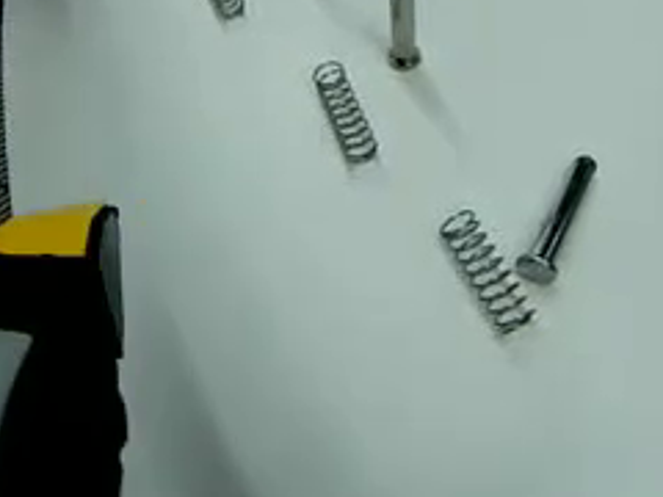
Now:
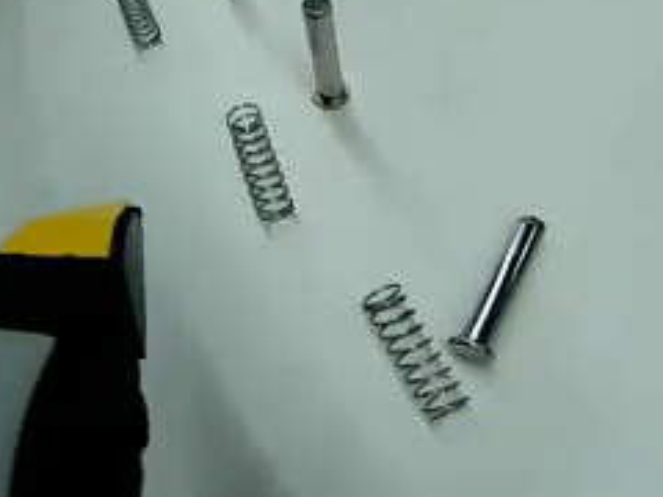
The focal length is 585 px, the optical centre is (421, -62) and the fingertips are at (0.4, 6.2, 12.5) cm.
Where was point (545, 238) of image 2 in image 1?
[597, 177]
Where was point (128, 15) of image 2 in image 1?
out of view
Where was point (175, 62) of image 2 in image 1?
[258, 31]
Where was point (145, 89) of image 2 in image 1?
[230, 55]
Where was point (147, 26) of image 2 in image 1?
out of view
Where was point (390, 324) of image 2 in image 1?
[465, 248]
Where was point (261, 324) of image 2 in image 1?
[345, 253]
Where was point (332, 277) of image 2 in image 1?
[410, 210]
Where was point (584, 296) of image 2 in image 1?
[631, 236]
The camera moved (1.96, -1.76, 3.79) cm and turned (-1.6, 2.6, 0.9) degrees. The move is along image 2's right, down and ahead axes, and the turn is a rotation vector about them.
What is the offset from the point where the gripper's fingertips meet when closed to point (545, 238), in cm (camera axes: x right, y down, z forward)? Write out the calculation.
In image 1: (597, 177)
Lens distortion: too large to triangulate
Depth ≈ 19.8 cm
Right of the camera ≈ 4.7 cm
Down from the camera ≈ 11.4 cm
Offset = (right, down, depth) - fingertips = (4.7, 11.4, 19.8) - (0.4, 6.2, 12.5) = (4.3, 5.2, 7.3) cm
Would the fingertips close on that exact spot? no
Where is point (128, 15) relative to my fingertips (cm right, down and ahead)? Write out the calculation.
In image 1: out of view, so can't triangulate
Depth ≈ 28.2 cm
Right of the camera ≈ -15.6 cm
Down from the camera ≈ 4.1 cm
Offset = (right, down, depth) - fingertips = (-15.6, 4.1, 28.2) - (0.4, 6.2, 12.5) = (-16.0, -2.1, 15.7) cm
Would the fingertips close on that exact spot? no
